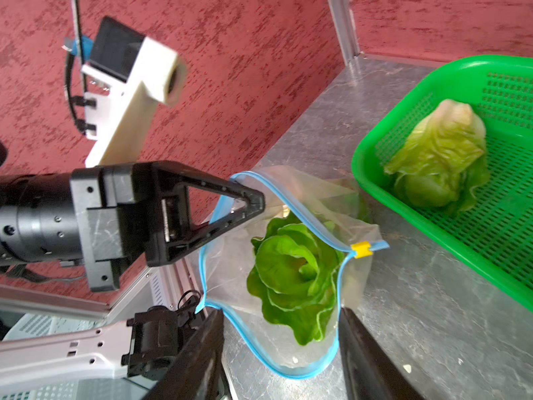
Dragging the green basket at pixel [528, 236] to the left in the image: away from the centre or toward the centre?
toward the centre
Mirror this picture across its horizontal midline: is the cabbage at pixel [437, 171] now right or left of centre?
right
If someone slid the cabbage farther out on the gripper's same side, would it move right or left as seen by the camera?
right
